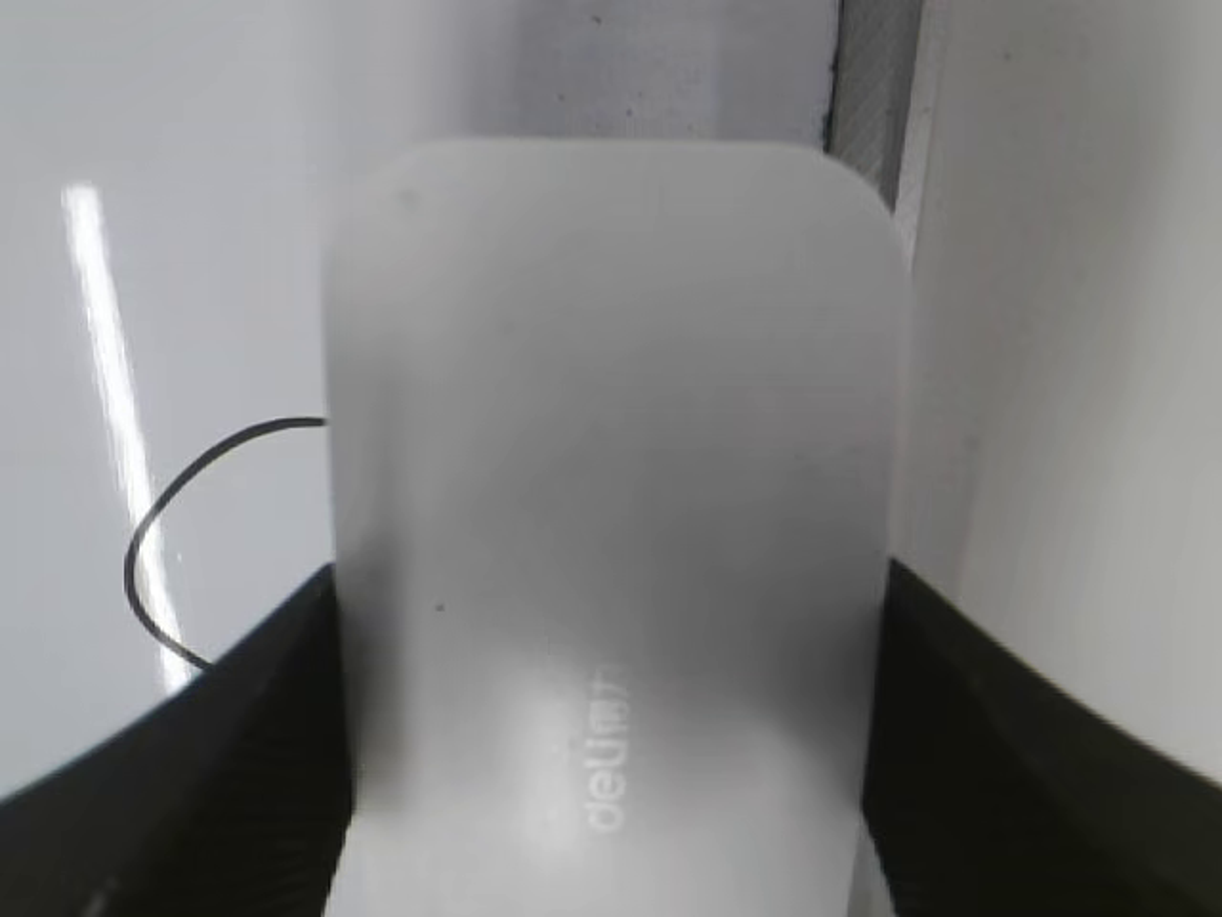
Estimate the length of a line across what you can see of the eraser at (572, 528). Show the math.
Real size ≈ 6.1 cm
Edges: (337, 528), (886, 528)
Size in the image = 886 - 337 = 549 px
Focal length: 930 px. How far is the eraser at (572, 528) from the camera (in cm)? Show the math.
Depth = focal length * real size / size in the image = 930 * 6.1 / 549 = 10.3 cm
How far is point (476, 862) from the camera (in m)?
0.112
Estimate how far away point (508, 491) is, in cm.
10.2
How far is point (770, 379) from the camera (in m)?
0.100
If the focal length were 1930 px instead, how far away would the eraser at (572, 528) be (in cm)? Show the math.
Depth = focal length * real size / size in the image = 1930 * 6.1 / 549 = 21.4 cm
